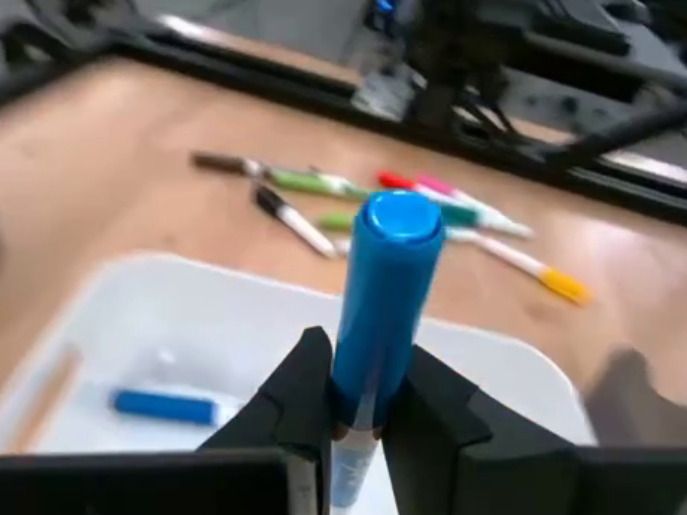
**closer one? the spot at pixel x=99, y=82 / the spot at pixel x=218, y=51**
The spot at pixel x=99, y=82.

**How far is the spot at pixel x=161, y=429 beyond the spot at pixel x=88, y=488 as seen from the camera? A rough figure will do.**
About 18 centimeters.

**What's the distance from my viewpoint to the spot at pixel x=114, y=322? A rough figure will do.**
About 19 centimeters.

